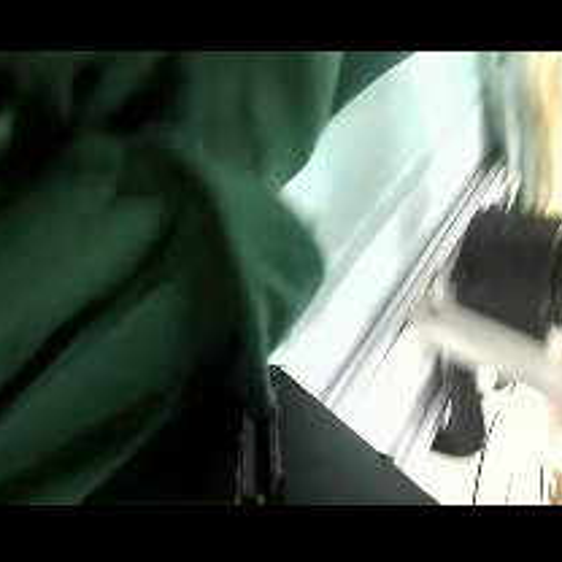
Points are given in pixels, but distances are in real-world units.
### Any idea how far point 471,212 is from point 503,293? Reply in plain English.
Just about 81 mm.

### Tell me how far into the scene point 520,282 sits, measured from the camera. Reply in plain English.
Around 522 mm.

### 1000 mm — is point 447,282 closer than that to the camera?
yes

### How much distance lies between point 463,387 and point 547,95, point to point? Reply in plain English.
Somewhere around 265 mm.

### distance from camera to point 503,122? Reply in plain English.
Somewhere near 582 mm.

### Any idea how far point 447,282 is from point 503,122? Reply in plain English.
Close to 158 mm.

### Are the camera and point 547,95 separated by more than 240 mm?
yes

